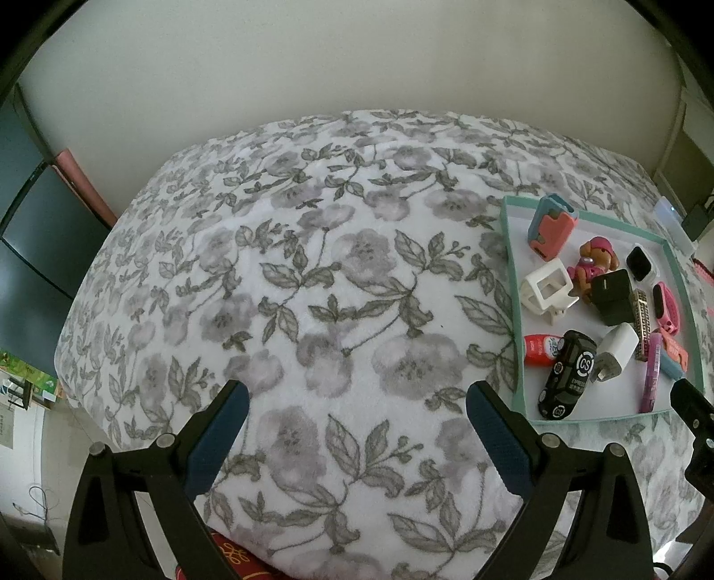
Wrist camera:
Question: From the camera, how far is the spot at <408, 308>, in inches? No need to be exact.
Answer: around 10in

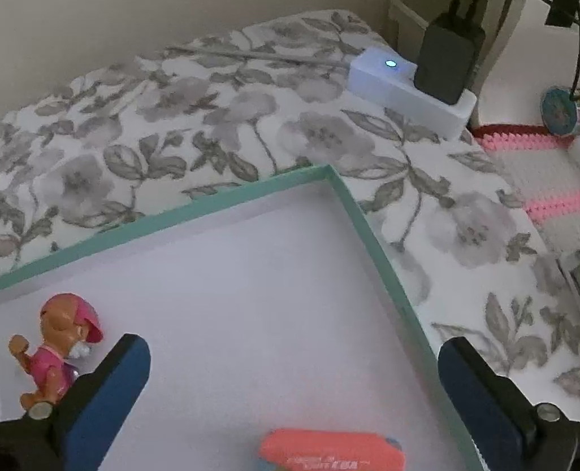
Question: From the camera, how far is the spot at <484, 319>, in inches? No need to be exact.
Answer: around 8in

